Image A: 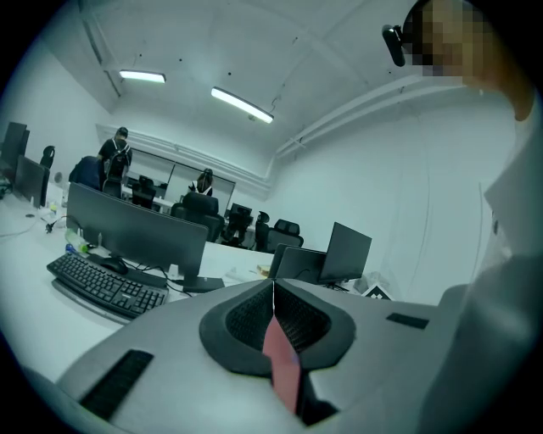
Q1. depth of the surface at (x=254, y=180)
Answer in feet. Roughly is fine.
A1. I'd say 11 ft.

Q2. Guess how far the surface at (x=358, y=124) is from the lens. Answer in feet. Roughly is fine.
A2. That's 5 ft.

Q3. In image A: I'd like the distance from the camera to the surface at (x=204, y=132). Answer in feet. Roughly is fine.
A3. 9 ft, roughly.

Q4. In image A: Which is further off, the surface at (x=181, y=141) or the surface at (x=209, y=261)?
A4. The surface at (x=181, y=141).

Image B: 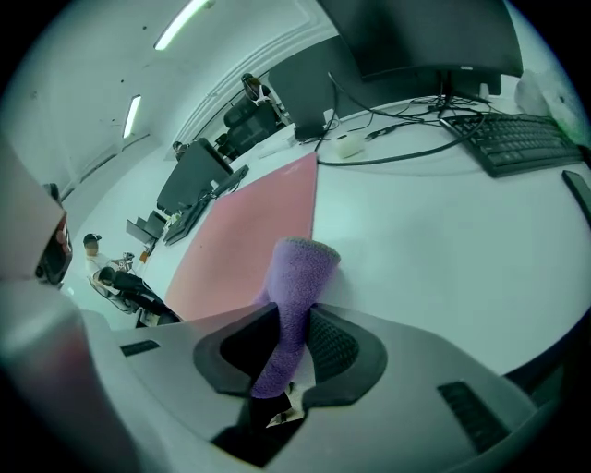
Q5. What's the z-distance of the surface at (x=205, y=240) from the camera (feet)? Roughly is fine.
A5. That's 1 ft.

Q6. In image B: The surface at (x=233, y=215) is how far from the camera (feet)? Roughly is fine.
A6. About 1 ft from the camera.

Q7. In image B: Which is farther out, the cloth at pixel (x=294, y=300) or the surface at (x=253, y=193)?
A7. That's the surface at (x=253, y=193).

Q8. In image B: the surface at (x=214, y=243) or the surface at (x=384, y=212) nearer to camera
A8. The surface at (x=384, y=212) is nearer.

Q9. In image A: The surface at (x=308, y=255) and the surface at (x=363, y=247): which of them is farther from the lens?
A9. The farther one is the surface at (x=363, y=247).

